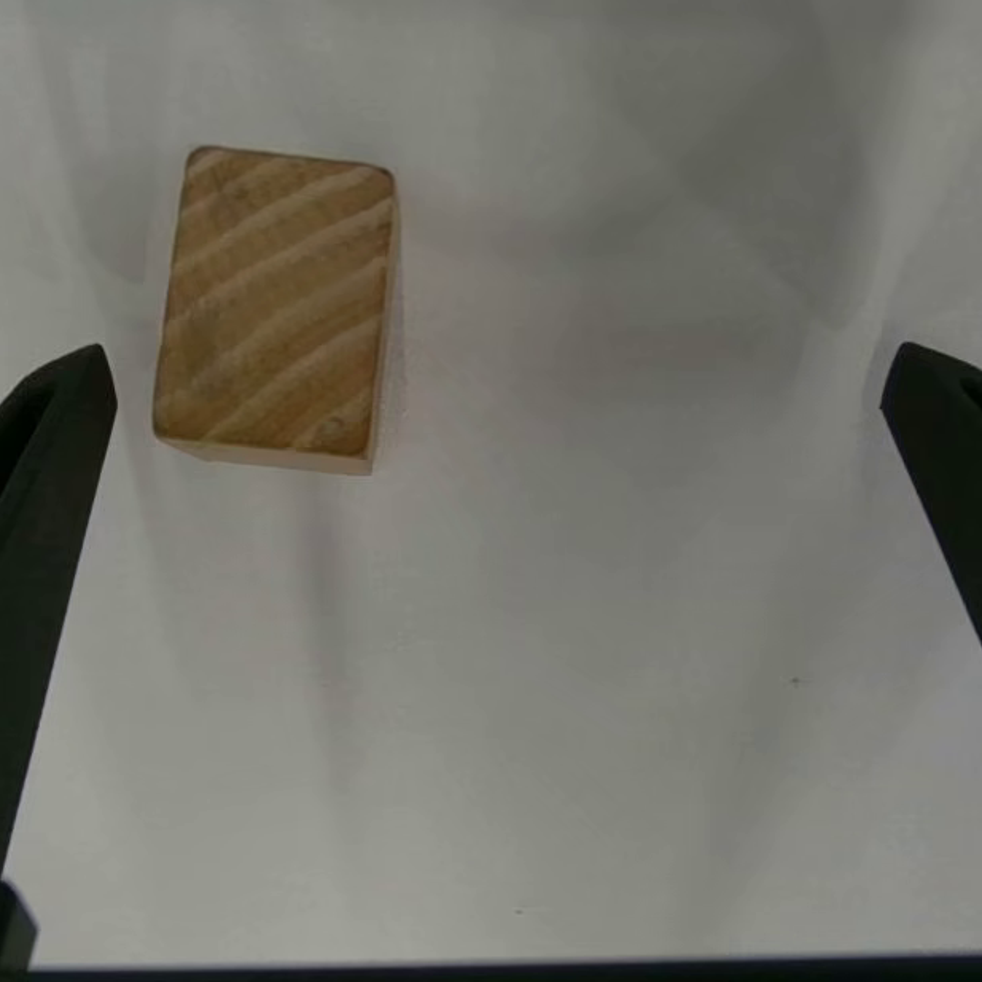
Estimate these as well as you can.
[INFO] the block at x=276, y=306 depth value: 120 mm.
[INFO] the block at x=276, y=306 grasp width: 26 mm.
